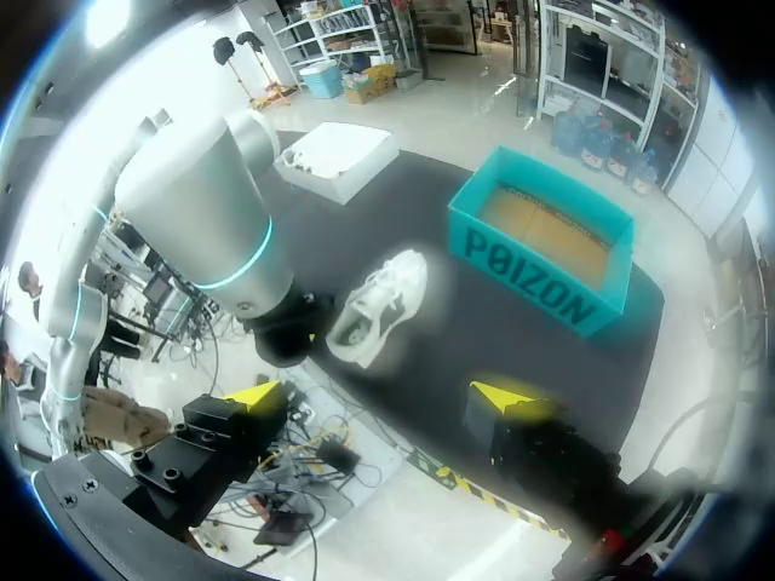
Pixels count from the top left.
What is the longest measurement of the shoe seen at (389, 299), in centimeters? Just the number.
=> 27.6
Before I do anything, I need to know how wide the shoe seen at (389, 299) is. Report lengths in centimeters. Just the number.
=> 10.9
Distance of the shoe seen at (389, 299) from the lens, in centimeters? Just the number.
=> 50.8
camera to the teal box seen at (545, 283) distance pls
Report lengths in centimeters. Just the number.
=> 42.3
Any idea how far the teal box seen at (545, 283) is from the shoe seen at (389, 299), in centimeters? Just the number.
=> 31.8
